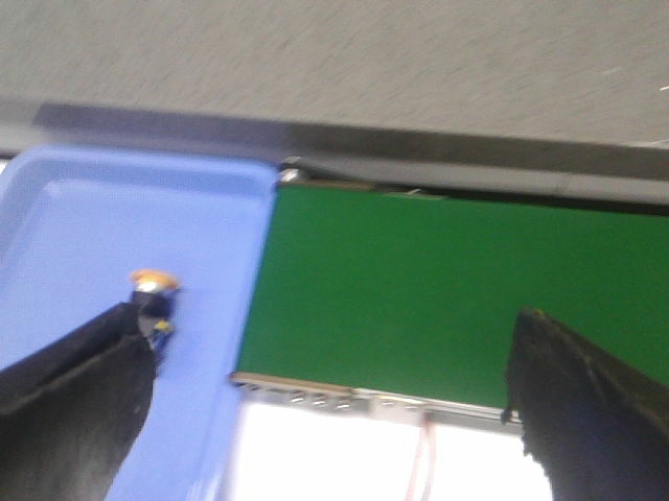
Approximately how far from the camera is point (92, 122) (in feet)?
1.47

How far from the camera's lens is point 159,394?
1.264 feet

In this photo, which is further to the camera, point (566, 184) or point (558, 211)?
point (566, 184)

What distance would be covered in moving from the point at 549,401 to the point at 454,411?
9.37 inches

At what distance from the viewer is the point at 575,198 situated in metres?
0.42

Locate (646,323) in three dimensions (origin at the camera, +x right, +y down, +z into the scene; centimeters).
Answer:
(19.8, 6.1, 32.8)

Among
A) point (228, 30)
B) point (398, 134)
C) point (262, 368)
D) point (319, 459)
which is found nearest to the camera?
point (262, 368)

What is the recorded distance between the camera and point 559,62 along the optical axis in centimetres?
42.8

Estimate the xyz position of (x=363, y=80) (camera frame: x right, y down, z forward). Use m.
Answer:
(0.023, -0.122, 0.427)

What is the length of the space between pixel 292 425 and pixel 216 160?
0.24m

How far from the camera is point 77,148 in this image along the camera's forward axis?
0.48 meters

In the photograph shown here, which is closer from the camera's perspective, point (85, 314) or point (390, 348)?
point (390, 348)

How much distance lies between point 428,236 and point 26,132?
1.238 feet

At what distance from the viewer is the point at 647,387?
7.1cm

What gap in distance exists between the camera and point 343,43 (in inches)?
17.90

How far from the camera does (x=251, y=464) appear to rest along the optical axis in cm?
35.8

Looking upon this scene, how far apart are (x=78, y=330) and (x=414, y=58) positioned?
15.95 inches

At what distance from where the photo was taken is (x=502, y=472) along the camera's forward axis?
347 mm

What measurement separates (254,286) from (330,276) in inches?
2.13

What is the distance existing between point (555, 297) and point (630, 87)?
19.3 cm

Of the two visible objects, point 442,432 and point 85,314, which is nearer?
point 442,432

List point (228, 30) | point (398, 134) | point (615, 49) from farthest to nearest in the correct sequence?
point (228, 30), point (615, 49), point (398, 134)

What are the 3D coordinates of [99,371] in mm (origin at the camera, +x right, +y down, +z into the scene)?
(-37, 23, 81)
